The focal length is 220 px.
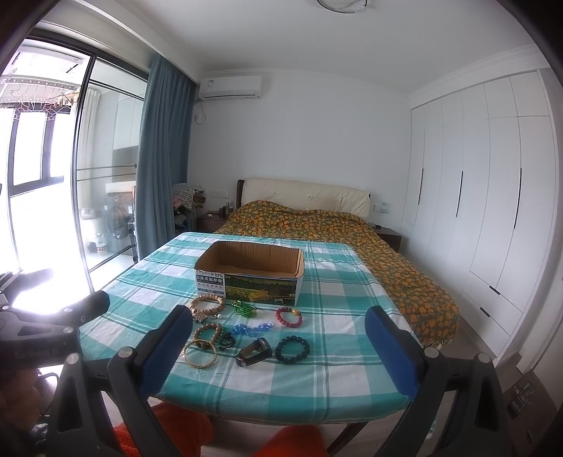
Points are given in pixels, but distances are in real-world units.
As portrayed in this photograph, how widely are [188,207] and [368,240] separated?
214.4cm

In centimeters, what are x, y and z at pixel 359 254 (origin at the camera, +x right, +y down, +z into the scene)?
(70.4, 9.3, 175.7)

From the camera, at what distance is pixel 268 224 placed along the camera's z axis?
2359mm

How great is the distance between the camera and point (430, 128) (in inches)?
77.43

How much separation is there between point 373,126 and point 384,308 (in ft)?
9.32

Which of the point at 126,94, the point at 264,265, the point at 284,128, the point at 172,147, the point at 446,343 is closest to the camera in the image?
the point at 264,265

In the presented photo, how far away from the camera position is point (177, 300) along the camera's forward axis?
1.724ft

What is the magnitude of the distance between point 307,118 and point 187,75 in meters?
1.69

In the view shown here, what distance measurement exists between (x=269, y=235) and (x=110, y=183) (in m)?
2.31

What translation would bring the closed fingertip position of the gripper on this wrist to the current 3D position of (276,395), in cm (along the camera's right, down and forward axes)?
(-0.3, 21.4, 16.4)

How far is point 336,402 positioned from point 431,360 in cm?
30.0

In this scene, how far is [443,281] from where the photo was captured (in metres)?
1.80

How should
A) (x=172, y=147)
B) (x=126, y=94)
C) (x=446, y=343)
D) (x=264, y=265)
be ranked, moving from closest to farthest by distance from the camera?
(x=264, y=265) → (x=446, y=343) → (x=126, y=94) → (x=172, y=147)

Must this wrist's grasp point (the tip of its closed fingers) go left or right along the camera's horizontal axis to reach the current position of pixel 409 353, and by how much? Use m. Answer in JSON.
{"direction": "right", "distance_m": 0.059}

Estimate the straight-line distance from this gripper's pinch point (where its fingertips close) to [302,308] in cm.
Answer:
44.5

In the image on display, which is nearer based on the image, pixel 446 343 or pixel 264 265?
pixel 264 265

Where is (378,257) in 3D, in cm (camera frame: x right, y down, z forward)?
(85.8, 12.3, 169.6)

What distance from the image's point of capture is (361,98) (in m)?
2.35

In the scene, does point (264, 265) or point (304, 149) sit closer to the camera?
point (264, 265)

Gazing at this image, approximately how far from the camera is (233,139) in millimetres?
2627

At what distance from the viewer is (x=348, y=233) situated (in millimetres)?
2341

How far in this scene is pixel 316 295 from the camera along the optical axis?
0.61 m

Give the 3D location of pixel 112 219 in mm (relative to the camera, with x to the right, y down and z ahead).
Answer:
(-2155, -313, 2221)

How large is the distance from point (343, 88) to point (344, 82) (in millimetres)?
103

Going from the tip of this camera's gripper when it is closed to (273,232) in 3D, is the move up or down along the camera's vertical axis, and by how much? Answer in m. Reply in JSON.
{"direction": "up", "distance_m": 0.146}

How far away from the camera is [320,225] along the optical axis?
2415 millimetres

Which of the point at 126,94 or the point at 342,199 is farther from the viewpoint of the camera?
the point at 342,199
